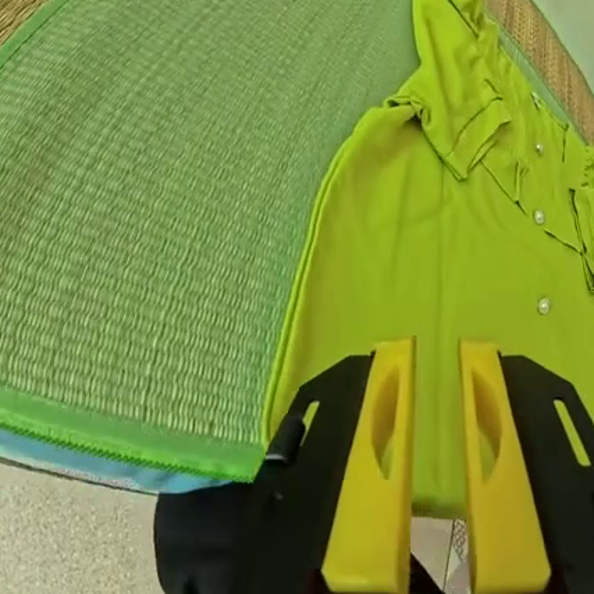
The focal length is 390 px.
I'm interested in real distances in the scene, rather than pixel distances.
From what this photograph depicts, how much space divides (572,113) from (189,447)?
1694mm

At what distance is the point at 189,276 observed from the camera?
17.79 inches

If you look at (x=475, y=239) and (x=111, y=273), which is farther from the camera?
(x=475, y=239)

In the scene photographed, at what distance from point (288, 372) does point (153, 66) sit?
17.18 inches

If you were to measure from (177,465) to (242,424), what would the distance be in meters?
0.09

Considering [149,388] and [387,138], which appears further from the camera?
[387,138]

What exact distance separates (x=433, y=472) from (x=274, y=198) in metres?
0.46

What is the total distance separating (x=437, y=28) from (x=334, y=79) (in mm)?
384

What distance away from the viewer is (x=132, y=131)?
0.45 metres

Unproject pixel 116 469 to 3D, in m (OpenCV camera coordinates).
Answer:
(-0.217, 0.179, 0.408)

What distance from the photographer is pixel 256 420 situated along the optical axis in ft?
1.45

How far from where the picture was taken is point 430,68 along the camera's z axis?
0.72 meters

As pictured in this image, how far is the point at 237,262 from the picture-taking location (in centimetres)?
48.4

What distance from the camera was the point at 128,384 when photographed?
1.283 ft

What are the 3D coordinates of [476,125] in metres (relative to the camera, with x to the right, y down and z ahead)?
(0.373, -0.402, 0.784)

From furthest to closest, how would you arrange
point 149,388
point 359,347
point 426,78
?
point 426,78
point 359,347
point 149,388

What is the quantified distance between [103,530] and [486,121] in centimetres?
168.6

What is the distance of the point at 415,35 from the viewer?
0.78 metres

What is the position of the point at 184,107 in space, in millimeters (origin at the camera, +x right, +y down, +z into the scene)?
(-160, -244, 494)

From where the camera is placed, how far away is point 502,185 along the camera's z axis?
2.732 ft

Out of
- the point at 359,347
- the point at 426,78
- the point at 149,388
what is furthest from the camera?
the point at 426,78

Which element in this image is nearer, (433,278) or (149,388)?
(149,388)

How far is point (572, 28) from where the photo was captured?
4.196ft
